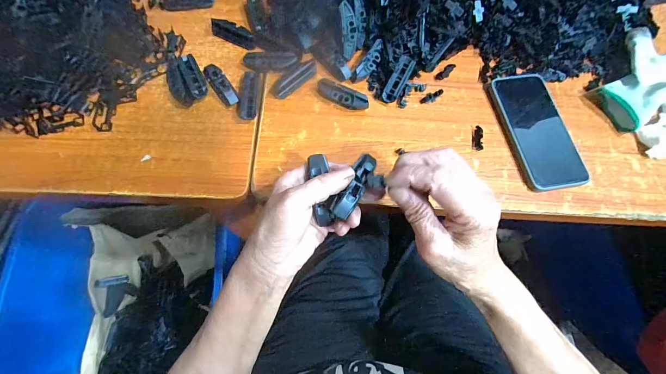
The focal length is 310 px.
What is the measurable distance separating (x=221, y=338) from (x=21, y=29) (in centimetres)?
45.2

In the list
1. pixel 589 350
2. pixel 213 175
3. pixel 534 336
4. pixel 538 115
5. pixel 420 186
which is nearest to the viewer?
pixel 420 186

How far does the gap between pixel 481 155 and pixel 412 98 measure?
0.384ft

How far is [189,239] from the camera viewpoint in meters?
0.736

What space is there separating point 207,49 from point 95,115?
168 mm

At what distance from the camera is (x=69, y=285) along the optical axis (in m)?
0.738

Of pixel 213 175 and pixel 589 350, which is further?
pixel 589 350

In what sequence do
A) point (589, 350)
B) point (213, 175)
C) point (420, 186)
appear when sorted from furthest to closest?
1. point (589, 350)
2. point (213, 175)
3. point (420, 186)

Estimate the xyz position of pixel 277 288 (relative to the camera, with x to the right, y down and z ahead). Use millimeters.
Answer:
(-53, 97, 291)

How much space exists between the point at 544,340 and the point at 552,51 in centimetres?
39.5

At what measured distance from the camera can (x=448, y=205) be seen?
0.739 ft

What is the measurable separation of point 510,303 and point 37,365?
2.948 ft

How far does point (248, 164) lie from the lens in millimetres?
369

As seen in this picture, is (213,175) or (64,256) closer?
(213,175)

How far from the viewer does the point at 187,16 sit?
45.6 centimetres

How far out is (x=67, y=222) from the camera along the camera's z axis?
69.9 cm

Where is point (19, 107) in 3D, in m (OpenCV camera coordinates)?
(-0.390, -0.098, 0.381)

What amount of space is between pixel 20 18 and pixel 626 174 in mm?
791

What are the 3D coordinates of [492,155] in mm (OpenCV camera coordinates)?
(205, -41, 393)

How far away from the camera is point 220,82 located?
390mm

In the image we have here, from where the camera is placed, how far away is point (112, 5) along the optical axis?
0.430 m

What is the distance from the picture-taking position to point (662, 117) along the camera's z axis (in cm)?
41.9
